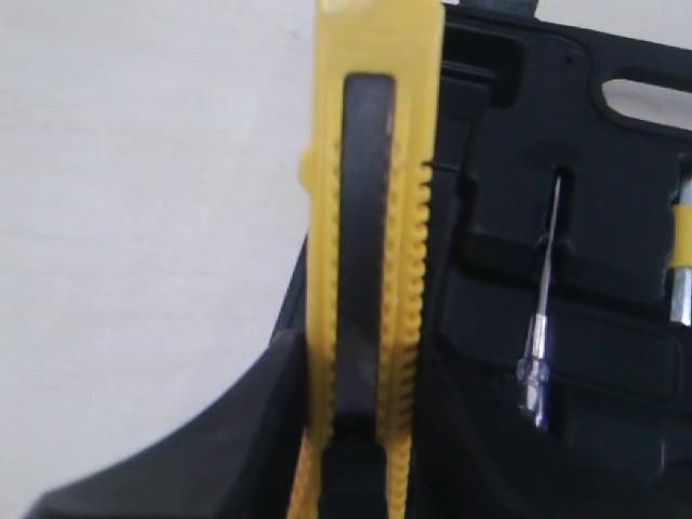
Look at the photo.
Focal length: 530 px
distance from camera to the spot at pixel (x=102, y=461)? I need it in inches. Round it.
7 in.
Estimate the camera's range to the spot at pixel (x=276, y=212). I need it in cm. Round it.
21 cm.
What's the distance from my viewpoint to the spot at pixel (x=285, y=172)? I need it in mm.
219 mm.
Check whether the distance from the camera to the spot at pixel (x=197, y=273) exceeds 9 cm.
Yes.
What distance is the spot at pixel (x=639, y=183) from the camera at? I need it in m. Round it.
0.18 m.
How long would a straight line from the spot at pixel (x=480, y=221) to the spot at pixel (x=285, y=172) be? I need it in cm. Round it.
8 cm.
